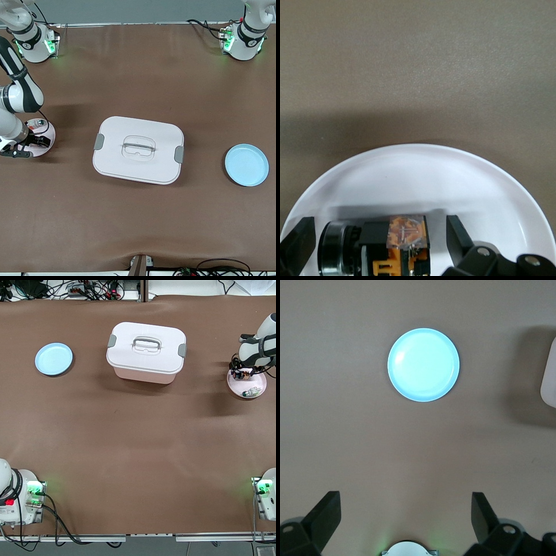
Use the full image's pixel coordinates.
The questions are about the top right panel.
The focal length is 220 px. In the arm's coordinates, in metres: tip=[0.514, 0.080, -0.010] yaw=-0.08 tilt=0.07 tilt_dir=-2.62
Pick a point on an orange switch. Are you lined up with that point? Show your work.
Orange switch: at (394, 247)
Where the gripper would land: (380, 219)
Offset right in the picture ≈ 0.012 m
Offset up in the picture ≈ 0.003 m
Picture right, in the arm's axes = (cos(yaw), sin(yaw)) = (cos(-0.08), sin(-0.08)) = (0.997, -0.080)
Picture up, in the arm's axes = (-sin(yaw), cos(yaw)) = (0.080, 0.997)
Move = offset right × picture right + offset up × picture up = 0.012 × (0.997, -0.080) + 0.003 × (0.080, 0.997) = (0.012, 0.002) m
Target = tip + move = (0.514, 0.080) + (0.012, 0.002) = (0.526, 0.082) m
Length of the move = √(0.012² + 0.002²) = 0.012 m
Lined up (within 0.02 m)? 0.012 < 0.02, so yes
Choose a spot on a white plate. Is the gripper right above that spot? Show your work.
White plate: at (428, 178)
Where the gripper would land: (380, 219)
Offset right in the picture ≈ 0.033 m
Offset up in the picture ≈ 0.035 m
Picture right, in the arm's axes = (cos(yaw), sin(yaw)) = (cos(-0.08), sin(-0.08)) = (0.997, -0.080)
Picture up, in the arm's axes = (-sin(yaw), cos(yaw)) = (0.080, 0.997)
Move = offset right × picture right + offset up × picture up = 0.033 × (0.997, -0.080) + 0.035 × (0.080, 0.997) = (0.036, 0.032) m
Target = tip + move = (0.514, 0.080) + (0.036, 0.032) = (0.550, 0.112) m
Length of the move = √(0.036² + 0.032²) = 0.048 m
Lined up (within 0.02 m)? 0.048 ≥ 0.02, so no
